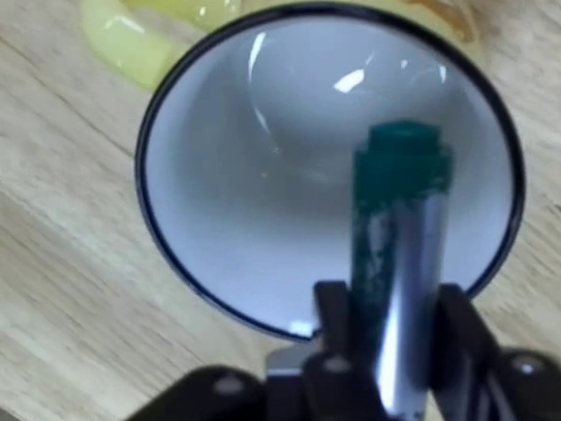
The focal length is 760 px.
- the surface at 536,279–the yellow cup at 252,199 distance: 12.5 cm.
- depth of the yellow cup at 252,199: 23.3 cm.
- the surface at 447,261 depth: 20.5 cm.
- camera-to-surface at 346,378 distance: 12.4 cm.
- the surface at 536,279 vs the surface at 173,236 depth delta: 9.0 cm.
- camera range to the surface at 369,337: 15.4 cm.
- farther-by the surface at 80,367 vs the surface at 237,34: 19.2 cm.
